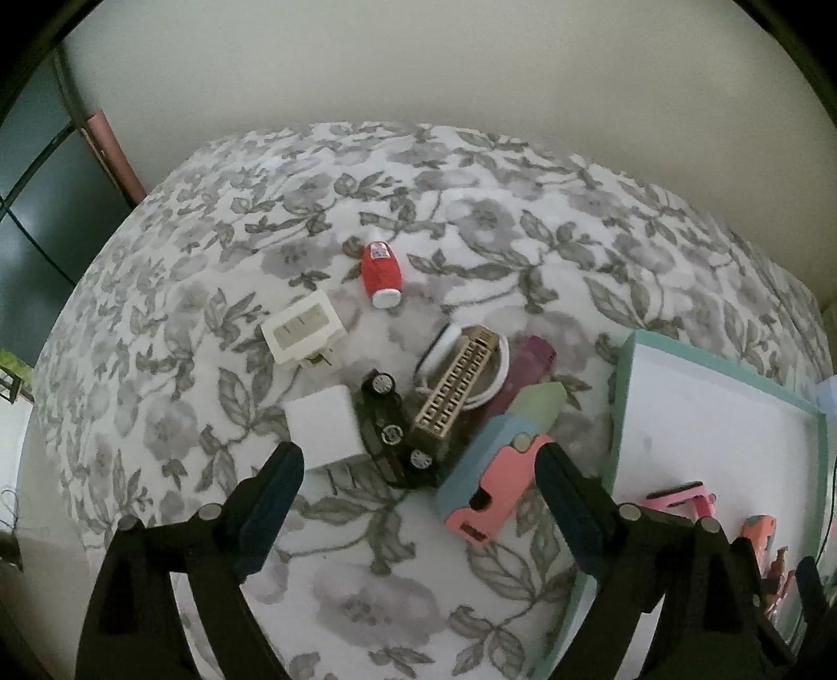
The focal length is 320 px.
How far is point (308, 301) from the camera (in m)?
0.207
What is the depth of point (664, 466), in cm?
15.5
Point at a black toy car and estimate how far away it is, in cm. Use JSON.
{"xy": [405, 466], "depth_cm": 15.3}
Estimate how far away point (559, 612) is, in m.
0.130
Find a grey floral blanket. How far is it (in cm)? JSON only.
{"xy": [161, 391], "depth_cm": 22.2}
